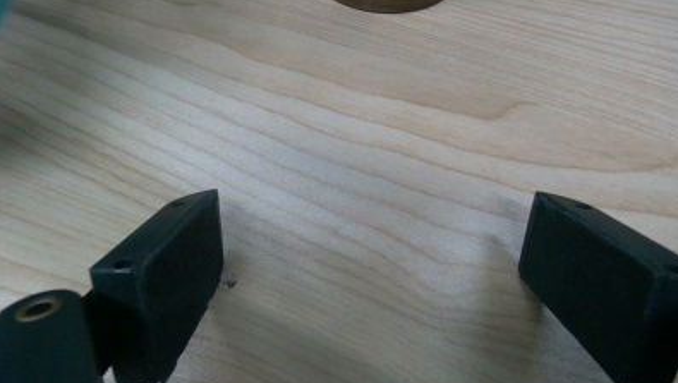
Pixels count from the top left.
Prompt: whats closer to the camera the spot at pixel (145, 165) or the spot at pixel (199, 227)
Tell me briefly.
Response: The spot at pixel (199, 227) is in front.

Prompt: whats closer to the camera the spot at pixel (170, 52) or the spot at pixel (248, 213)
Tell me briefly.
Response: The spot at pixel (248, 213) is in front.

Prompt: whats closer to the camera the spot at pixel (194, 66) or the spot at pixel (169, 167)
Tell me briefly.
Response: The spot at pixel (169, 167) is in front.

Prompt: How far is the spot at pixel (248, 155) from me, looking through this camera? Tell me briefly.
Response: The camera is 4.7 inches from the spot at pixel (248, 155).

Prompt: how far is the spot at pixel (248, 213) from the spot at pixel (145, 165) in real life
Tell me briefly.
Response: About 1.5 inches.

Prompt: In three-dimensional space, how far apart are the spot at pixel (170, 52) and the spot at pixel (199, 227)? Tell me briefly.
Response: Roughly 3.7 inches in a straight line.

